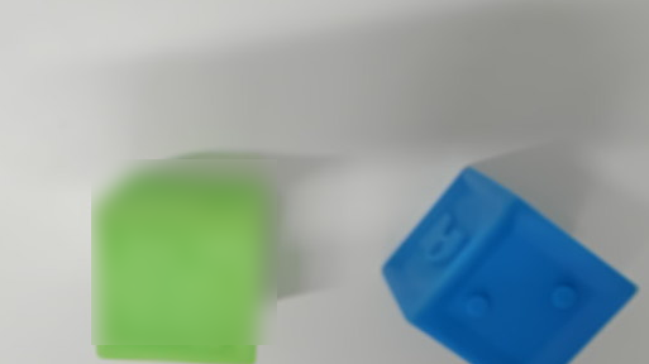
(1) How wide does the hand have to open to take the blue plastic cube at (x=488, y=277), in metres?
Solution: Around 0.073 m, I'd say.
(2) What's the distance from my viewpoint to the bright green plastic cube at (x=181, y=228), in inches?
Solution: The bright green plastic cube at (x=181, y=228) sits about 8.1 in away.
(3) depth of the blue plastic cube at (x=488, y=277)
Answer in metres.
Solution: Roughly 0.213 m from the viewpoint.
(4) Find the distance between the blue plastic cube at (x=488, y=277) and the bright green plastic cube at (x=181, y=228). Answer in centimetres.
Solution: roughly 10.2 cm
